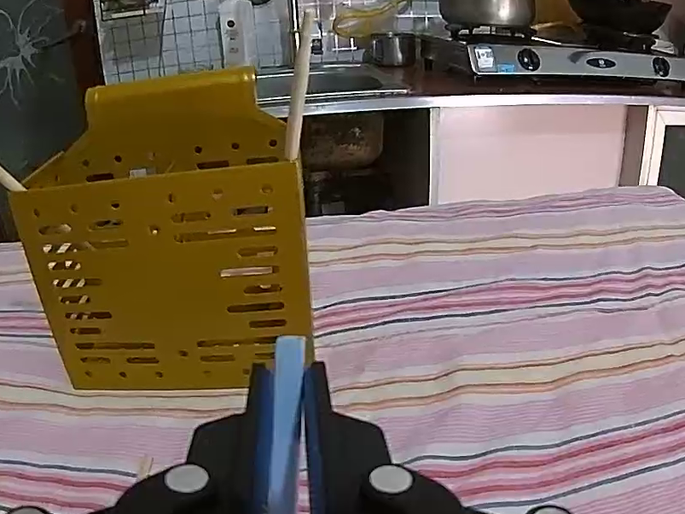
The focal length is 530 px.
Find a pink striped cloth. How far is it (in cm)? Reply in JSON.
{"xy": [606, 356], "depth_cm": 27.0}
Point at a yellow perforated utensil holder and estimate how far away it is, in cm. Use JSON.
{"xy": [161, 232], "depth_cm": 25.5}
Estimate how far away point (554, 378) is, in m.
0.262
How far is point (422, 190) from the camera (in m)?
1.107
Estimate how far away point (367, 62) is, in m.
1.433
